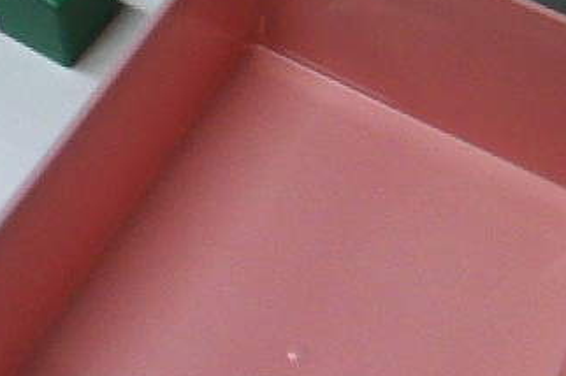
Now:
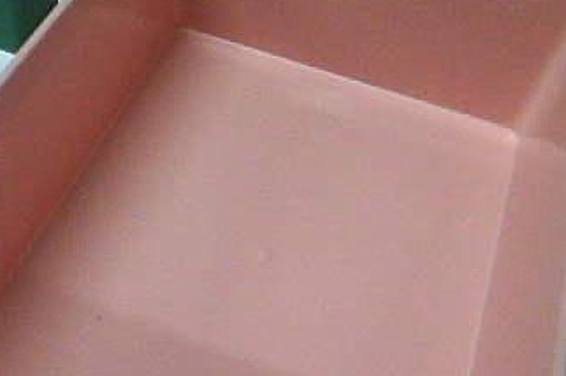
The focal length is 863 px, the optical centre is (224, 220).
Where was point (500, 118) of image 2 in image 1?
out of view
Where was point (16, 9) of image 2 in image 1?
[65, 25]
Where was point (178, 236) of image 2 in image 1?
[212, 321]
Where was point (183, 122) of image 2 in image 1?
[237, 172]
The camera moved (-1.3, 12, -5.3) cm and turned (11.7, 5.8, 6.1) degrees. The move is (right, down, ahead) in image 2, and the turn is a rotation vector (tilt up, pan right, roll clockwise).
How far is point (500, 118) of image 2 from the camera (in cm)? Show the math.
In image 1: out of view, so can't triangulate
Depth by eye ≈ 50.2 cm
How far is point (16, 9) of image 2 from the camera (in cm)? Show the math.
In image 1: (65, 25)
Lens distortion: small
With the camera's turn undone = (65, 25) rotated by (-11.7, -5.8, -6.1) degrees = (-33, 224)
Shift in y = 224 - 9 = 215 px
Pixels from centre = 224 - 220 = 4 px
Depth = (focal length × move down - pixels from centre × move ahead) / shift = (863 × 12 - 4 × (-5.3)) / 215 = (10356 - (-21.2)) / 215 = 10377.2 / 215 = 48.3 cm
